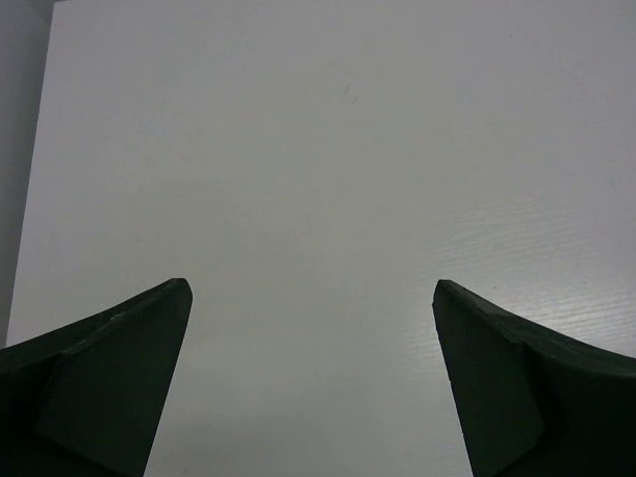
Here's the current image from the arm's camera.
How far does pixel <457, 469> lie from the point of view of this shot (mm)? 292 millimeters.
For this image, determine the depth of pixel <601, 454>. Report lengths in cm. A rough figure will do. Approximately 6 centimeters.
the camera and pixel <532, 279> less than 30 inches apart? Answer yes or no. Yes
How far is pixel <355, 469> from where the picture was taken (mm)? About 301 millimeters from the camera.
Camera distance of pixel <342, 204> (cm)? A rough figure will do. Somewhere near 38 centimeters.
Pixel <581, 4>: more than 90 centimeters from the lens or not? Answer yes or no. No
